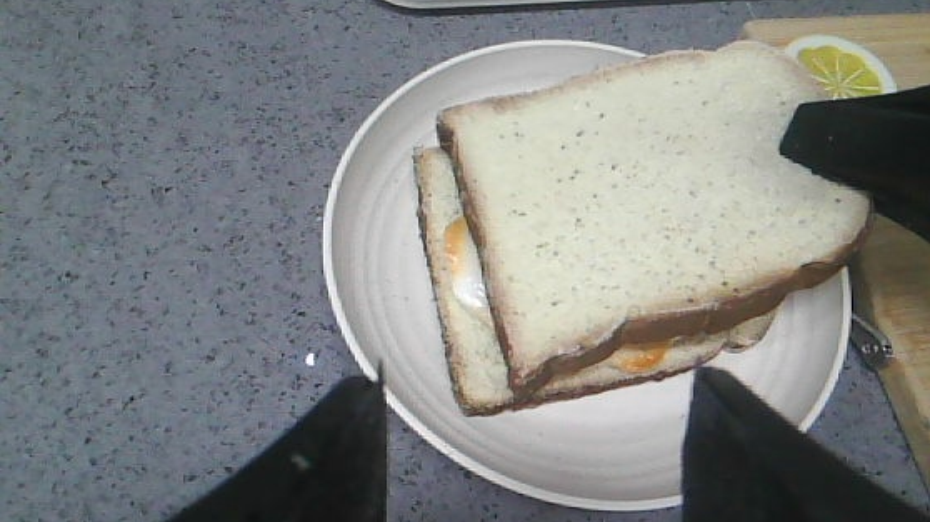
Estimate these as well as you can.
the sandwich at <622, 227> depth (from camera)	27.5 cm
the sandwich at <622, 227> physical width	14.1 cm
